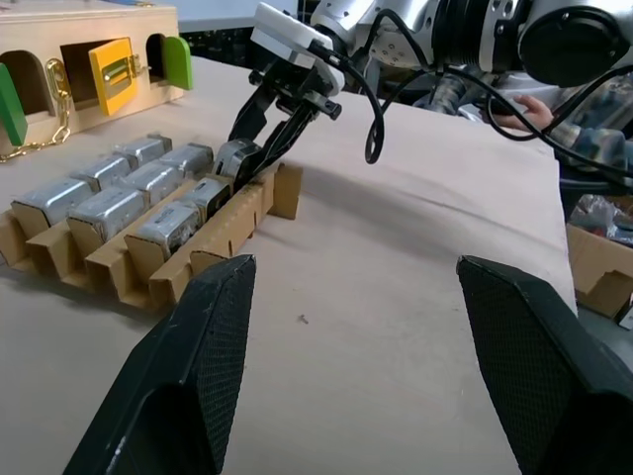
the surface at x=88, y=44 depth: 45.4 cm.
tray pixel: x=238, y=212
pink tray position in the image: Pink tray not found.
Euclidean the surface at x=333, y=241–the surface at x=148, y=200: 14.8 cm.
